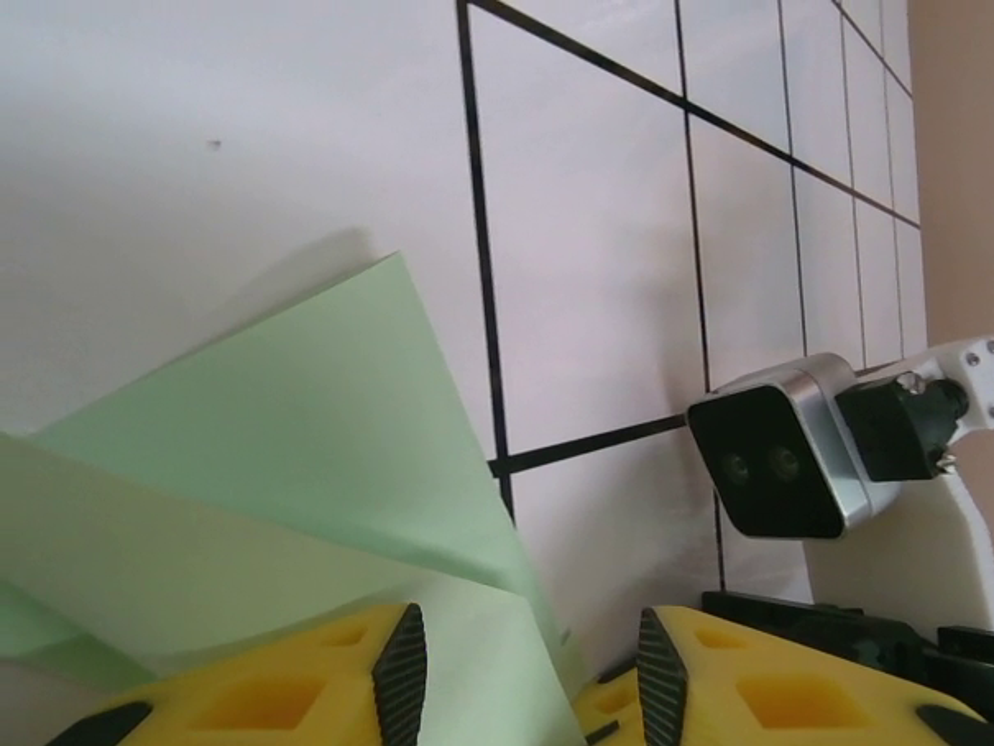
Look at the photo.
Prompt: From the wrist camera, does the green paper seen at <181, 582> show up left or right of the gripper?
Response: Left

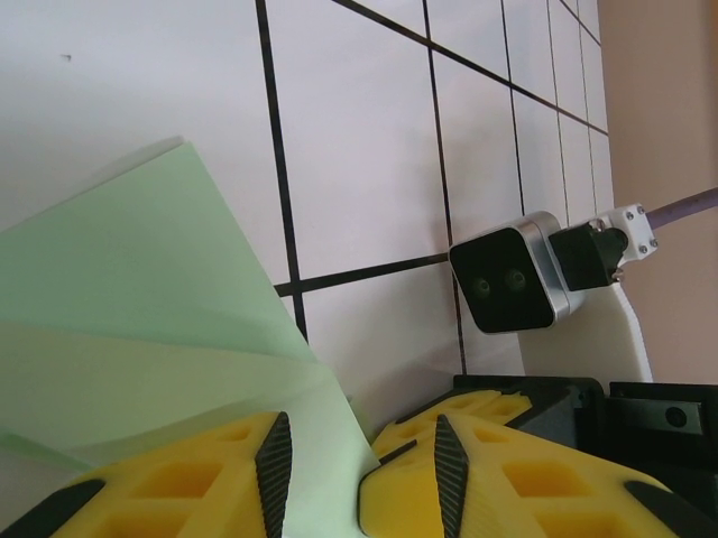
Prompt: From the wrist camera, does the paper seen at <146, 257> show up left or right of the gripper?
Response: Left

